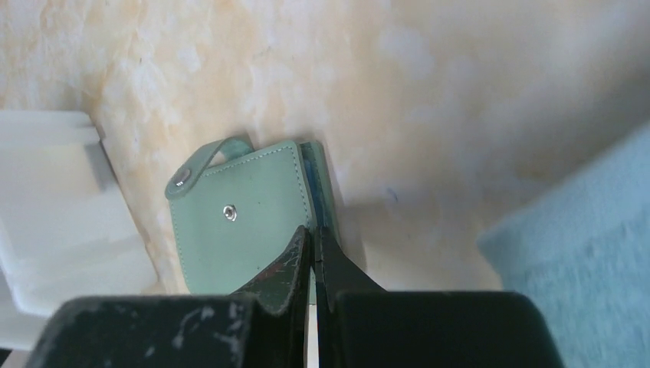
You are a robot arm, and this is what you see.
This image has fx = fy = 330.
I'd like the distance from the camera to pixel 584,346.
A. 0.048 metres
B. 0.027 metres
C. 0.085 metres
C
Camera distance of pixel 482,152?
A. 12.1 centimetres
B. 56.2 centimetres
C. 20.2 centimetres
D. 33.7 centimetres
A
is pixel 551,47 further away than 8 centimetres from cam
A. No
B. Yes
B
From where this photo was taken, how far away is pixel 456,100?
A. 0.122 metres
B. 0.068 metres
A
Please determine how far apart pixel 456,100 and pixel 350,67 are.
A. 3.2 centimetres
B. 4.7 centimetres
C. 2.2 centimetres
B
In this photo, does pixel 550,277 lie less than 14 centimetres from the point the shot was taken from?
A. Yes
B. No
A
